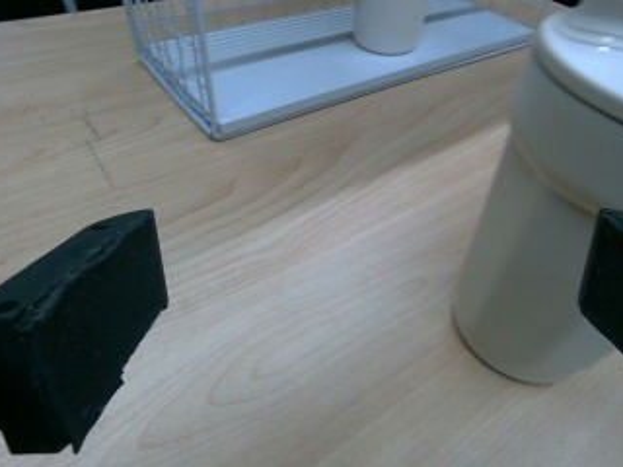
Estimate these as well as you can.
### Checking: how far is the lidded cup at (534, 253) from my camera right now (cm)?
About 14.4 cm from the camera.

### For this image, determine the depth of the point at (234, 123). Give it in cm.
Approximately 31.3 cm.

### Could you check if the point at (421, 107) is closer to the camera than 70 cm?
yes

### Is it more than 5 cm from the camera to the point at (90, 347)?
yes

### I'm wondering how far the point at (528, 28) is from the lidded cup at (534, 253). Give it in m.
My estimate is 0.467 m.

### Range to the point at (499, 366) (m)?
About 0.192 m from the camera.

